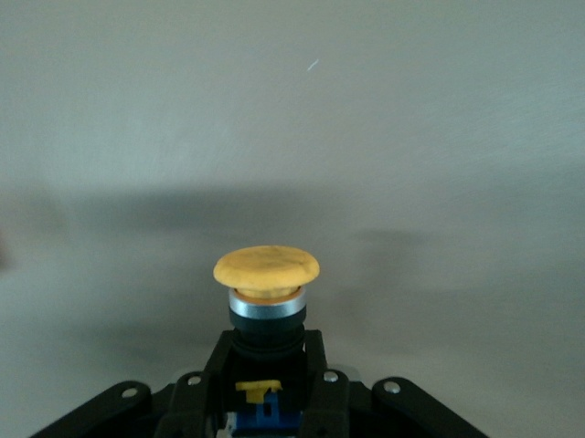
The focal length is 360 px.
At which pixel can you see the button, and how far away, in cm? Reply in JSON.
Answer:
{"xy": [266, 265], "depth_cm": 13.8}

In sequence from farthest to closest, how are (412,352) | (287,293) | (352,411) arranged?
(412,352) → (287,293) → (352,411)

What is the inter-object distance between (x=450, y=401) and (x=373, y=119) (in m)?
0.19

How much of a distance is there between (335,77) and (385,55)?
3.2cm

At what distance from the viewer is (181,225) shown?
9.65 inches

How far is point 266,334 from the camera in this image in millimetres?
128

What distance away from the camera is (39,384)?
288 mm

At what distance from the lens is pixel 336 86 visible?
218 millimetres

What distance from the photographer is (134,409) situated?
0.338 feet

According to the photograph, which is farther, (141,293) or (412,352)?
(141,293)

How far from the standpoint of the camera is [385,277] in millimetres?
234

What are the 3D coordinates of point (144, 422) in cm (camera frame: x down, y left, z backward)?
(6.0, 4.5, -10.4)

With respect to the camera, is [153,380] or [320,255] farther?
[153,380]

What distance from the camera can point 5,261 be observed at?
0.28m

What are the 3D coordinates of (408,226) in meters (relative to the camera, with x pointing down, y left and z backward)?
(0.004, -0.073, -0.226)

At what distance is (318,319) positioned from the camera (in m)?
0.25

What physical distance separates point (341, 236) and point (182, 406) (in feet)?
0.51

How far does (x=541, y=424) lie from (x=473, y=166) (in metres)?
0.17
